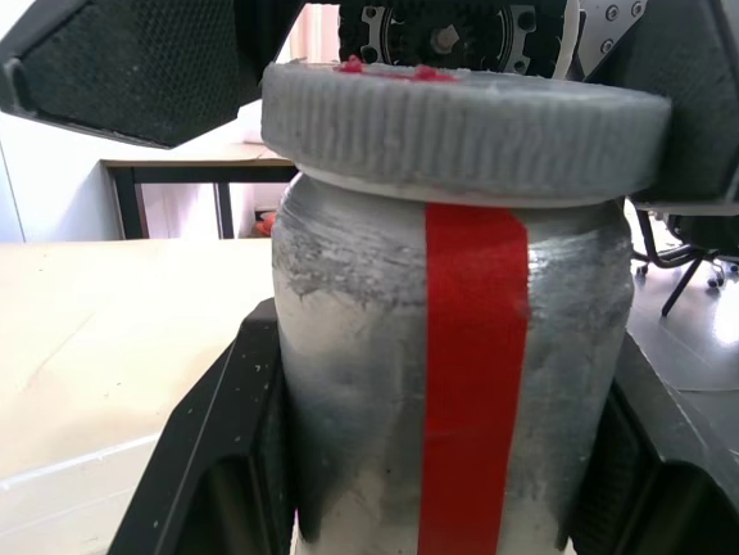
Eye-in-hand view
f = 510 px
**Question:** Guess how far point (608, 415) is from the lens. A rough figure will do.
**Answer:** Roughly 6 centimeters from the viewpoint.

**Question:** Where along the depth axis is the jar at (474, 386), counting from the camera? A rough figure will do.
**Answer:** 6 centimeters from the camera.

**Question:** I'd like the distance from the camera to point (35, 458). A rough figure will do.
**Answer:** Around 28 centimeters.

**Question:** Depth of point (204, 441) from the viewer? A rough figure will do.
**Answer:** Point (204, 441) sits about 6 centimeters away.

